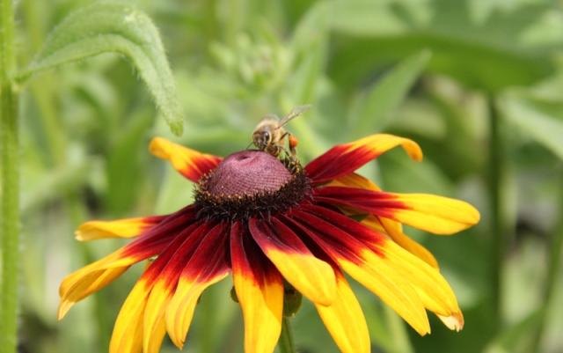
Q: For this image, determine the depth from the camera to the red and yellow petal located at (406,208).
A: 19.6 cm.
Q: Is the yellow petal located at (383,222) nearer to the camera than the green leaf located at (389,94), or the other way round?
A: The yellow petal.
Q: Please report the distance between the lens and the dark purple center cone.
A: 20.0 cm.
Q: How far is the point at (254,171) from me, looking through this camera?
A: 20.0 cm.
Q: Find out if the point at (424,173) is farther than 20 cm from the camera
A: Yes.
